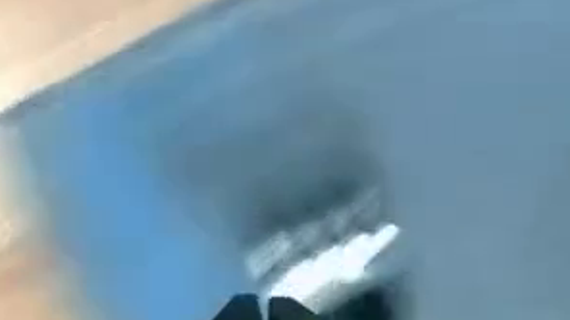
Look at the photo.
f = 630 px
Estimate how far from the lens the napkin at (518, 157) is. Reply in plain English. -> The camera sees the napkin at (518, 157) at a depth of 14.2 cm.
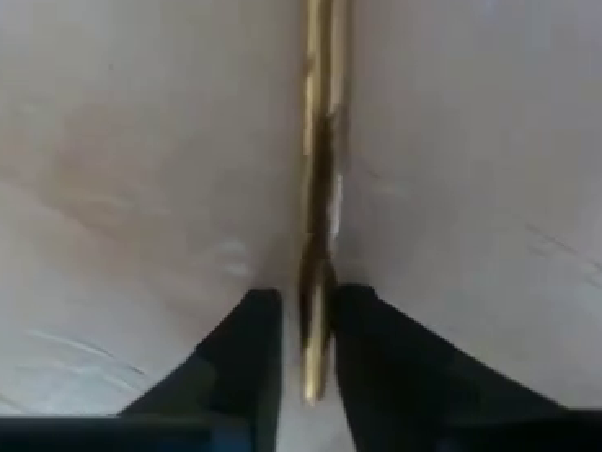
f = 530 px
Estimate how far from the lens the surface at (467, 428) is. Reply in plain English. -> The camera sees the surface at (467, 428) at a depth of 5.6 cm.
